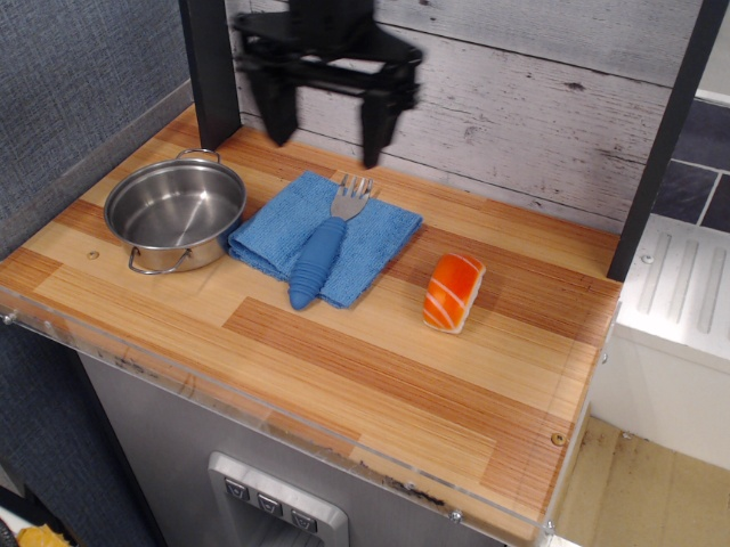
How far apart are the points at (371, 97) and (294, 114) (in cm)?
7.3
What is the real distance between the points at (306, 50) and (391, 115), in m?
0.05
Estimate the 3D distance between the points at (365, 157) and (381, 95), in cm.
4.3
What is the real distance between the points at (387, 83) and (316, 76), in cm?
4.0
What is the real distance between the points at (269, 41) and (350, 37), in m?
0.04
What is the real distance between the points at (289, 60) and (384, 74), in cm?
5.6
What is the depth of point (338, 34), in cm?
32.6
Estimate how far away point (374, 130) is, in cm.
35.4
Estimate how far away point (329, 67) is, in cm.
35.7
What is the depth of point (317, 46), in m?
0.33
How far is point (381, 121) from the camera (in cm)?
34.8
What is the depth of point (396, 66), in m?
0.34
